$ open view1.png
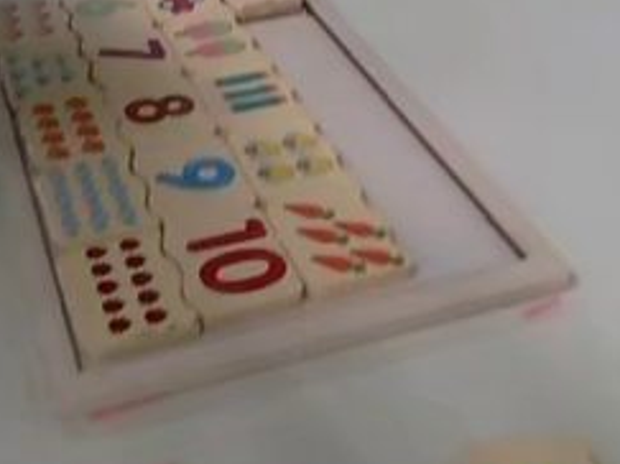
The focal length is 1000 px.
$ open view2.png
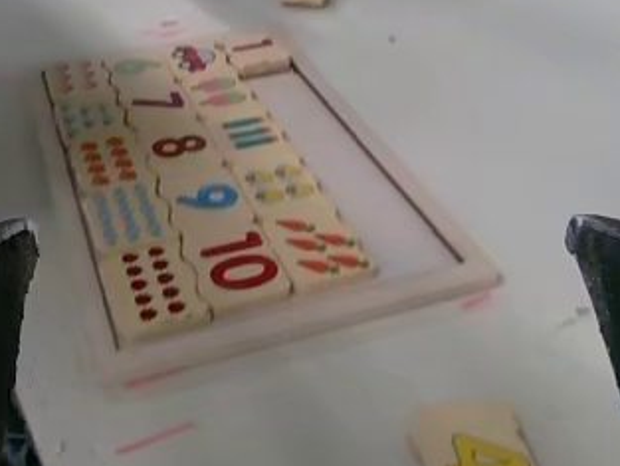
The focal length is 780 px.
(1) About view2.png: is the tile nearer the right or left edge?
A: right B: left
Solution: B
